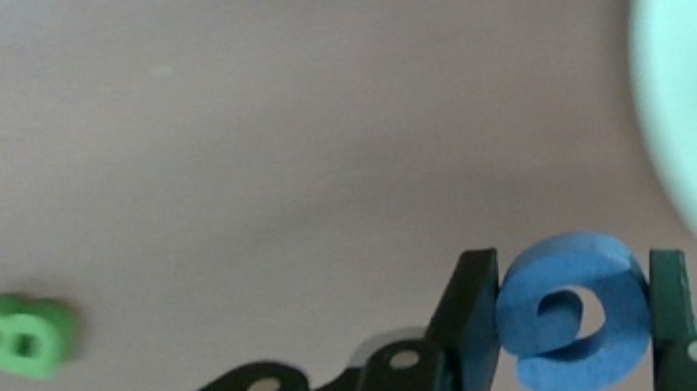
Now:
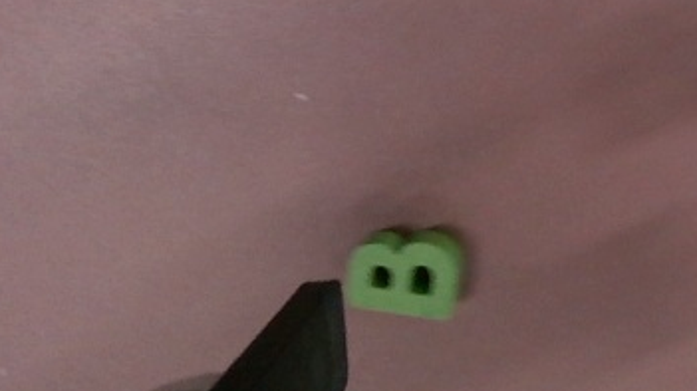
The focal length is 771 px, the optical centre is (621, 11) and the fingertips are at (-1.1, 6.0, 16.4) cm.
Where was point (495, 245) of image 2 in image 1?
[106, 316]
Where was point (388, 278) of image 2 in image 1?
out of view
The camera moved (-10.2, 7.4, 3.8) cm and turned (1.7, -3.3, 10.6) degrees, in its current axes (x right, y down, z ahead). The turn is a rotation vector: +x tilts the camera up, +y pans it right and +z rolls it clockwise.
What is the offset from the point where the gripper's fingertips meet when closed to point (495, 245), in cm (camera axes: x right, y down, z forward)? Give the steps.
Same point in image 1: (106, 316)
Lens distortion: small
Without the rotation = (106, 316) rotated by (-1.7, 3.3, -10.6) degrees = (226, 416)
Disparity in x = 226 - 495 = -269 px
Pixels from centre = 226 - 621 = -395 px
Depth = (focal length × move right - pixels from centre × move ahead) / disparity = (771 × (-10.2) - (-395) × 3.8) / (-269) = (-7864.2 - (-1501)) / (-269) = -6363.2 / (-269) = 23.7 cm
Right of the camera = (x - centre x) × depth / focal length = (495 - 621) × 23.7 / 771 = -3.9 cm
Down from the camera = (y - centre y) × depth / focal length = (245 - 11) × 23.7 / 771 = 7.2 cm
Offset = (right, down, depth) - fingertips = (-3.9, 7.2, 23.7) - (-1.1, 6.0, 16.4) = (-2.8, 1.2, 7.3) cm
Between the fingers? no
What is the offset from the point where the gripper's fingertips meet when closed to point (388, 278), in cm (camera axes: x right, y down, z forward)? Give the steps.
Same point in image 1: out of view, so can't triangulate
Depth ≈ 23.1 cm
Right of the camera ≈ -7.1 cm
Down from the camera ≈ 8.1 cm
Offset = (right, down, depth) - fingertips = (-7.1, 8.1, 23.1) - (-1.1, 6.0, 16.4) = (-6.0, 2.1, 6.7) cm
Between the fingers? no
